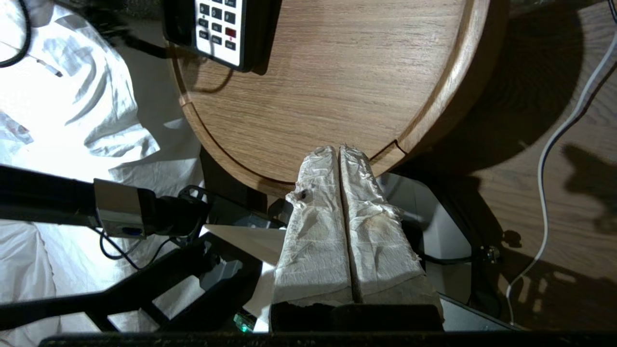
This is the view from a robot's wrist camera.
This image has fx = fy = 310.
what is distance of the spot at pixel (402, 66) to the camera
24.1 centimetres

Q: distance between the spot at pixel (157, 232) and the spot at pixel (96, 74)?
34.2 centimetres

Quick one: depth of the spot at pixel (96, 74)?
61.9 centimetres

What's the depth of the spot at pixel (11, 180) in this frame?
39.2 centimetres

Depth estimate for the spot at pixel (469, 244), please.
58.5 centimetres

